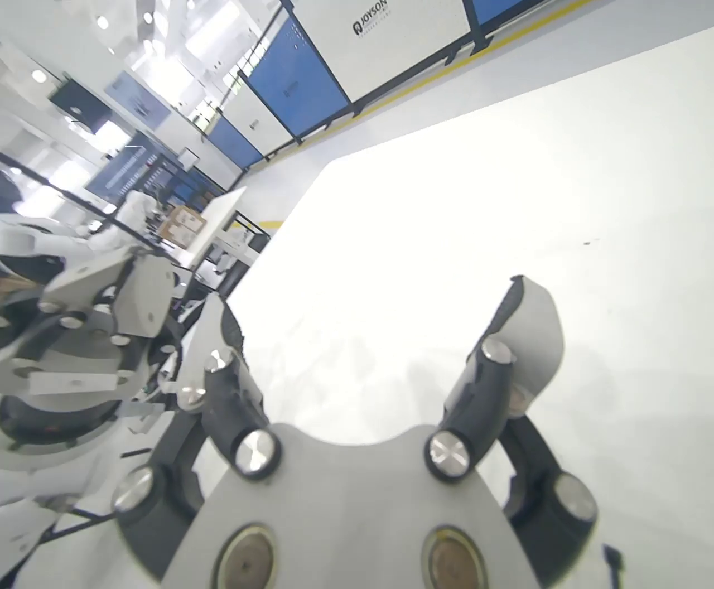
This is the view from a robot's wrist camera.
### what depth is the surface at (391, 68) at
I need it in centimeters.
227.7 centimeters

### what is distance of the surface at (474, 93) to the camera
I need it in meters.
1.658 meters

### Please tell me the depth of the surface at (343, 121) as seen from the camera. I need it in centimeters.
292.6 centimeters

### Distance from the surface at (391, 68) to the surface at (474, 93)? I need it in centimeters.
105.2 centimeters

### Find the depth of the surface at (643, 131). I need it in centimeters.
20.1 centimeters

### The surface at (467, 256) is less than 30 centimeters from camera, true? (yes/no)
yes

